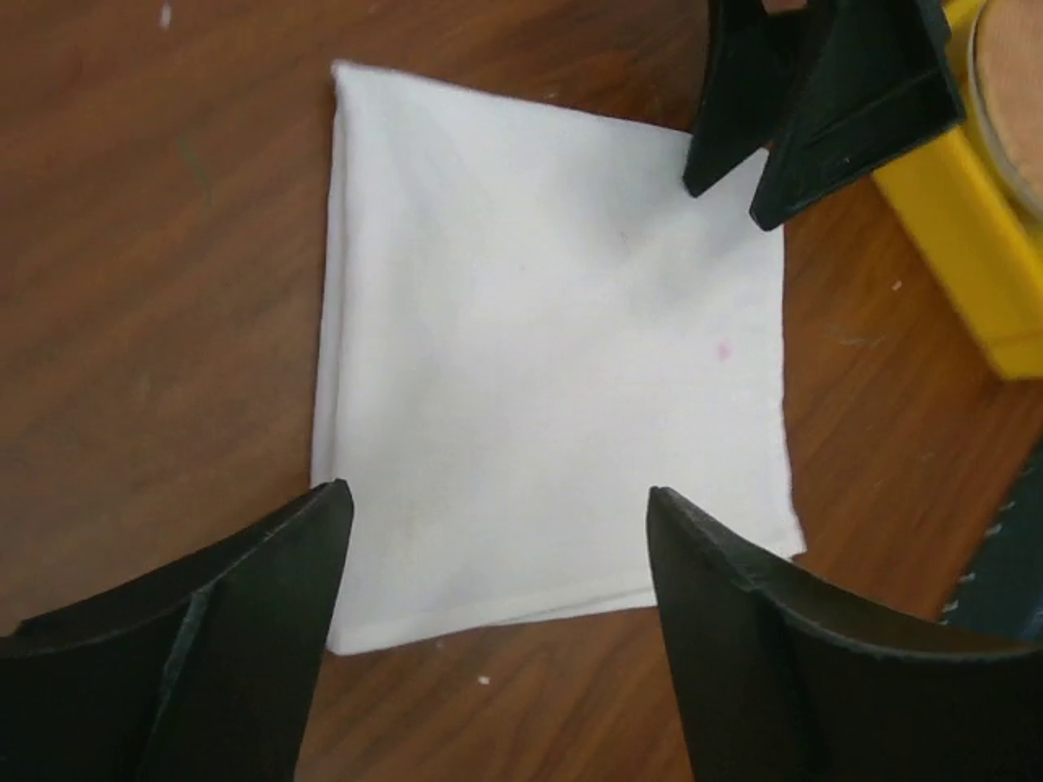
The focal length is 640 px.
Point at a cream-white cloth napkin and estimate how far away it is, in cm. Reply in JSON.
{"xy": [551, 326], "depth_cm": 30.9}
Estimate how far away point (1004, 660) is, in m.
0.041
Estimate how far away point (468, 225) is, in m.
0.303
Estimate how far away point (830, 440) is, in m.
0.364
